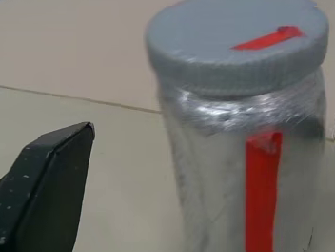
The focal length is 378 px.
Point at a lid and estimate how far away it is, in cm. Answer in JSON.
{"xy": [236, 39], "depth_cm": 9.5}
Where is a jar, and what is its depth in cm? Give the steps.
Position in the image: (244, 171)
Edges: (170, 147), (323, 147)
Size in the image = 323 - 170 = 153 px
True size ~ 4.4 cm
Distance = focal length * true size / size in the image = 378 * 4.4 / 153 = 10.9 cm
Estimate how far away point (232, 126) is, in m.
0.094
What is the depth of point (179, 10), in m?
0.113
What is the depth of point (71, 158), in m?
0.083
